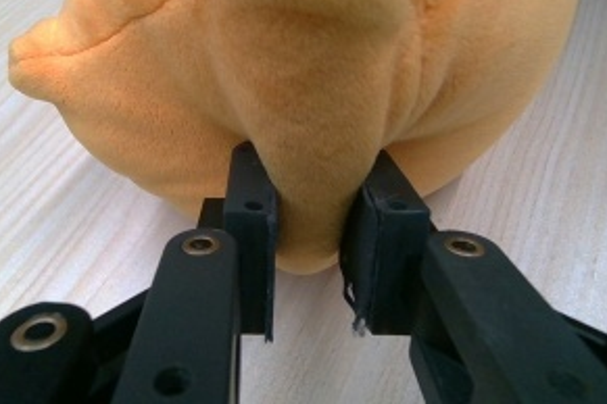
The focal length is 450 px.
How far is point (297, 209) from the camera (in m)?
0.089
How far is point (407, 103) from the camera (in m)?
0.081
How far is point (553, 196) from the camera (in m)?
0.140
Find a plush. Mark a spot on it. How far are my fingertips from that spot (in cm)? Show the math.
Where the fingertips would meet: at (305, 184), depth ~ 11.4 cm
Plush: at (330, 32), depth ~ 8.0 cm
Ahead = object depth - fingertip depth = 8.0 - 11.4 = -3.4 cm
Right of the fingertips ~ 0.2 cm
Down from the fingertips ~ -2.9 cm
Distance = sqrt(ahead**2 + right**2 + down**2) = sqrt((-3.4)**2 + 0.2**2 + (-2.9)**2) = 4.5 cm
